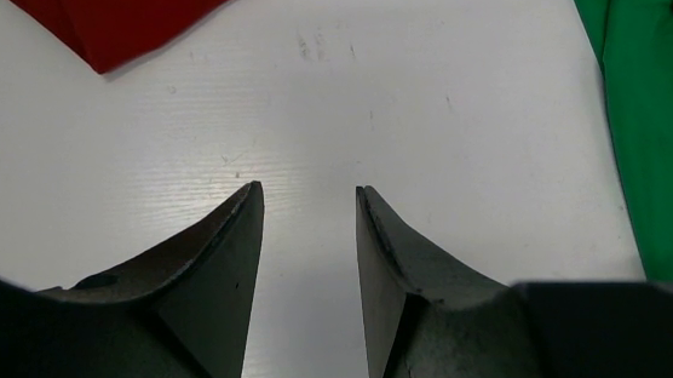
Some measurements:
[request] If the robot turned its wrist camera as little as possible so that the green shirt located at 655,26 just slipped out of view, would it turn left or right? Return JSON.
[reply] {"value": "left"}
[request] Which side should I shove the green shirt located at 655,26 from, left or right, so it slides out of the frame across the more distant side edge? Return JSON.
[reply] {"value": "right"}
